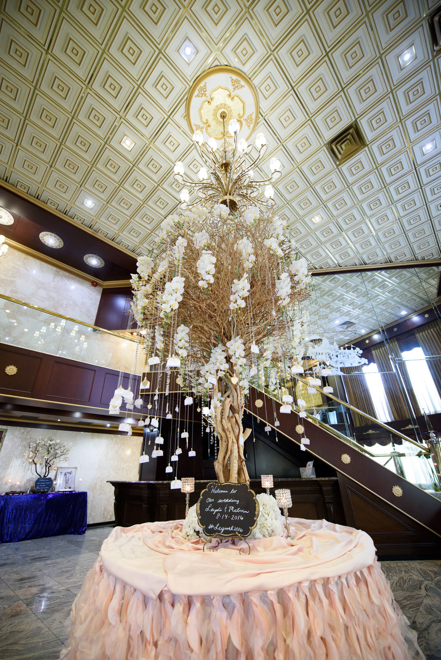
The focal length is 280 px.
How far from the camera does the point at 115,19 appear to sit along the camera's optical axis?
3.04 meters

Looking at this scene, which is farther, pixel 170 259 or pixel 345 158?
pixel 345 158

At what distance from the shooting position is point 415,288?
20.3 ft

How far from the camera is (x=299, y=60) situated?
3.32 metres

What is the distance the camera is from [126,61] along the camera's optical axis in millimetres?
3326

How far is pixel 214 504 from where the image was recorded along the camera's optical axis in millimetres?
1619

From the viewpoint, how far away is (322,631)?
1159 millimetres

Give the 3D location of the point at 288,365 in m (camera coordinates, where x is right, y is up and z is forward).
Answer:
(0.60, -0.31, 2.43)

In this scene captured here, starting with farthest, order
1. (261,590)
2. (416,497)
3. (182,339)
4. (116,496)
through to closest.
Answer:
(116,496) > (416,497) > (182,339) > (261,590)

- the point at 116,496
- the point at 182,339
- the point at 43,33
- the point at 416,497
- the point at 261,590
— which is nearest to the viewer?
the point at 261,590

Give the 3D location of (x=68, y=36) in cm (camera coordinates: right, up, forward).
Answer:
(-173, 334, 314)

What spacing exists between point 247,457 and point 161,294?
4.50m

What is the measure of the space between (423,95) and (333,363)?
14.3 feet

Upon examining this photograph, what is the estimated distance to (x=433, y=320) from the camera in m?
6.07

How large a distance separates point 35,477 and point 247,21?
1107 centimetres

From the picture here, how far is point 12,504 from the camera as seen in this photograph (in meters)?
6.86

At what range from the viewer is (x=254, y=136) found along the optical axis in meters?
3.98

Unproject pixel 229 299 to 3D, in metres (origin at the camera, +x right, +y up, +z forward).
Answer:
(0.07, 0.22, 1.94)

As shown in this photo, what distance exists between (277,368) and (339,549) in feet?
4.47

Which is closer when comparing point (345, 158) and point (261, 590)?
point (261, 590)

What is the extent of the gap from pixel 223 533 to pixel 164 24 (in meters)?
4.86

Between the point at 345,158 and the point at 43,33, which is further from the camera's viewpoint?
the point at 345,158

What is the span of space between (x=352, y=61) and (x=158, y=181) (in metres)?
2.99
